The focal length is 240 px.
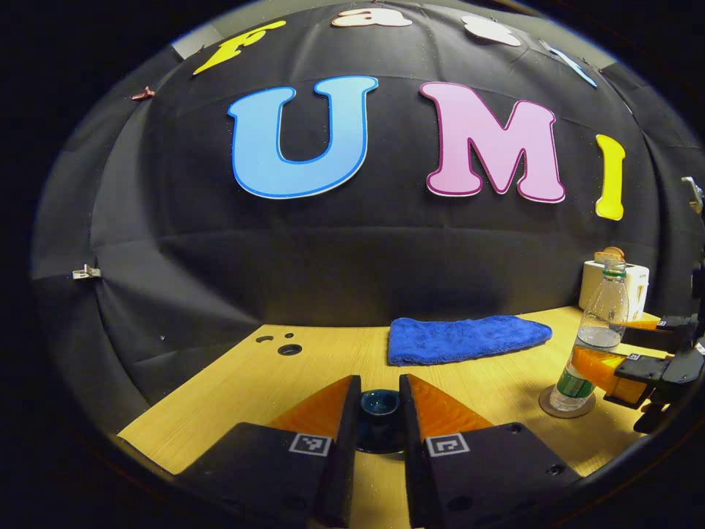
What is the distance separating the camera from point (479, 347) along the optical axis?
14.67 inches

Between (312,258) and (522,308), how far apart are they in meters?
0.547

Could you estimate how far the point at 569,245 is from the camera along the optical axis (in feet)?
1.289

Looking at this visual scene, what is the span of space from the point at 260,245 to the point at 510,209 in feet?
1.814

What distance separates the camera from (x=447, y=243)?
17.50 inches

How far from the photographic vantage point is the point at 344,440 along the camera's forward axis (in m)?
0.069

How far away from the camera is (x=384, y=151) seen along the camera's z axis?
1.323 feet

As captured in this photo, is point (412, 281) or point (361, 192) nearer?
point (361, 192)

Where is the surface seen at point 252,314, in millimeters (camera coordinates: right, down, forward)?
(-283, 157, 597)

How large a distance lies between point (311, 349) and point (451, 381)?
12.11 inches

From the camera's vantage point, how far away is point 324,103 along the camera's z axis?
374 millimetres

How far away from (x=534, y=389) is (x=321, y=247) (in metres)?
0.496

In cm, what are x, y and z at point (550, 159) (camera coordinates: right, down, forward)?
(43.9, -27.9, 32.9)

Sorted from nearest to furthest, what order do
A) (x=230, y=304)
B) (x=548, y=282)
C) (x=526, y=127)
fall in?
1. (x=526, y=127)
2. (x=548, y=282)
3. (x=230, y=304)

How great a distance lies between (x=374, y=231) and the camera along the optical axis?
455 millimetres

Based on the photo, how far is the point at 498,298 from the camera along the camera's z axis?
0.477 m

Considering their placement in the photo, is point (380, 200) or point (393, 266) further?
point (393, 266)

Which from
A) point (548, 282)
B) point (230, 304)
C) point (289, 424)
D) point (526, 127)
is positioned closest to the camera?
point (289, 424)

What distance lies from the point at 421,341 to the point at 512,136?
1.785ft

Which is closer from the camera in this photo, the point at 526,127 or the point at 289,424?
the point at 289,424

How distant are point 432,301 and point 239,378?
450 millimetres

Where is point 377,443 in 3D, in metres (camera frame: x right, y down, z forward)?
(0.010, 0.107, 0.088)

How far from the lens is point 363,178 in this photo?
42.3 cm
